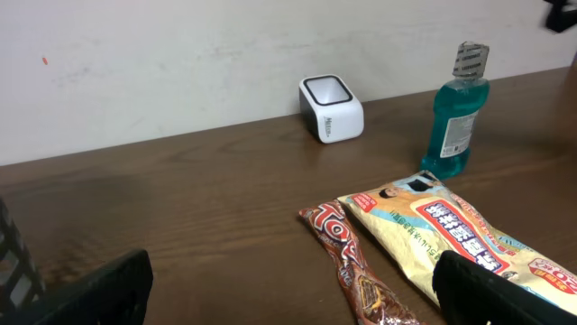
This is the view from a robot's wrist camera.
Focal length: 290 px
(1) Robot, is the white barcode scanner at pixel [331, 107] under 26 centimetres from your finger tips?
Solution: no
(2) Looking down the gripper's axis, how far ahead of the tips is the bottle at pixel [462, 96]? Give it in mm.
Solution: Around 275 millimetres to go.
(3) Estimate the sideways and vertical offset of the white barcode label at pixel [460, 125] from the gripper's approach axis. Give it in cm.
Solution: The in-plane displacement from the gripper axis to the white barcode label at pixel [460, 125] amounts to 21.3 centimetres right and 4.6 centimetres down.
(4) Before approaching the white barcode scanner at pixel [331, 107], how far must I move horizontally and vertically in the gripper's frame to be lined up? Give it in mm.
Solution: Move the gripper 69 millimetres right and 64 millimetres down.
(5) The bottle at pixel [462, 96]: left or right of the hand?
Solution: The answer is right.
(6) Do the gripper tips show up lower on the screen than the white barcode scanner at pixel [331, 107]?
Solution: Yes.
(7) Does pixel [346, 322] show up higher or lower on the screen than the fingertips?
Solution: In the picture, pixel [346, 322] appears lower than the fingertips.
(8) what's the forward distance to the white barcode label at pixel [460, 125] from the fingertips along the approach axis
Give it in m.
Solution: Roughly 0.280 metres.
